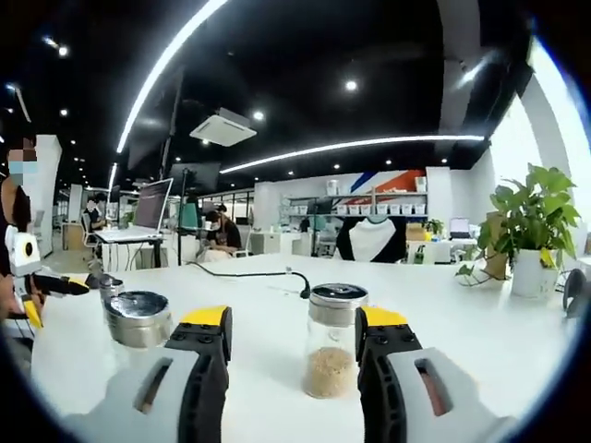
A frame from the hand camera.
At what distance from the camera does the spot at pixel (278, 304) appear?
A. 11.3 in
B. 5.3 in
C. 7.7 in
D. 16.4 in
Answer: D
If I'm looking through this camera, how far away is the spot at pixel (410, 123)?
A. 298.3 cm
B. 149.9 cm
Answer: A
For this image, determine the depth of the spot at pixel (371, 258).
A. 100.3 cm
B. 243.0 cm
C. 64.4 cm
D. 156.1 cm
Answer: A
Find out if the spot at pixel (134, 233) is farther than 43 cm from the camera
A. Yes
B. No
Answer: A
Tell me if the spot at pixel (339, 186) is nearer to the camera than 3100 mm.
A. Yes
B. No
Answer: B
